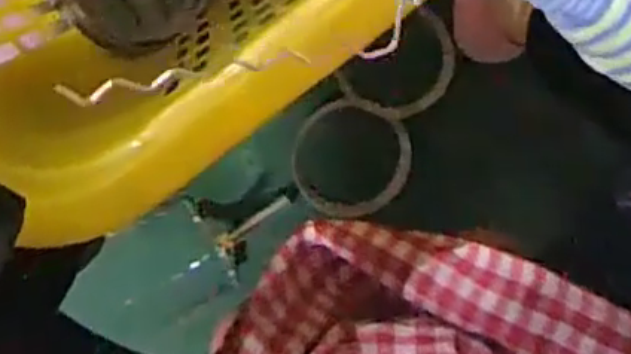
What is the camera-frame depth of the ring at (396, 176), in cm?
83.3
